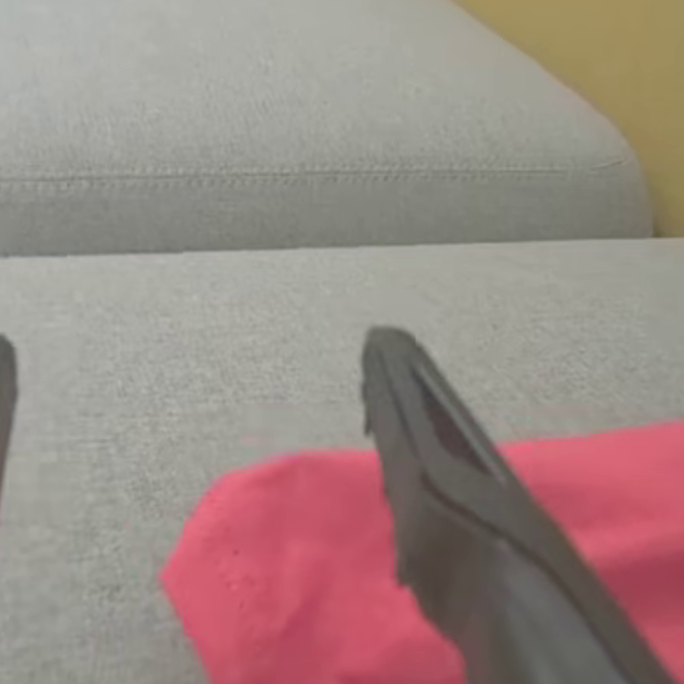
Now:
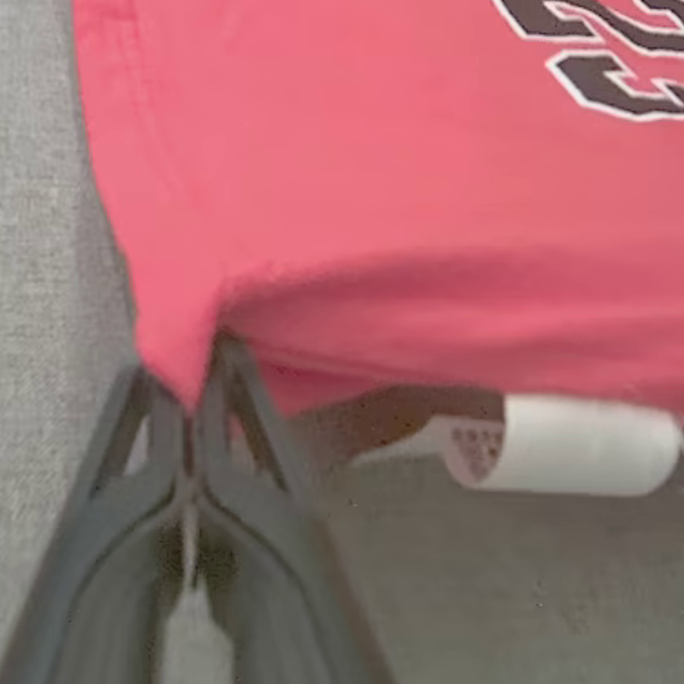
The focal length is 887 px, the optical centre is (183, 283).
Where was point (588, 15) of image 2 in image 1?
hidden
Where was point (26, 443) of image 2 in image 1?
out of view
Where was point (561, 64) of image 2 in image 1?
hidden
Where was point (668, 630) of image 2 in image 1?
out of view
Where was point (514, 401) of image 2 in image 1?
out of view
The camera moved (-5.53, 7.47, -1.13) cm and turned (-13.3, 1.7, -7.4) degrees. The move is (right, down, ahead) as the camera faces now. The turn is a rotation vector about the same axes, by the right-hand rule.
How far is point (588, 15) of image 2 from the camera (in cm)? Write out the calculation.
Match in image 1: hidden, so can't triangulate
Depth by eye ≈ 26.3 cm
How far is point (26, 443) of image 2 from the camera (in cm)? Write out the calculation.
Match in image 1: out of view, so can't triangulate
Depth by eye ≈ 15.1 cm
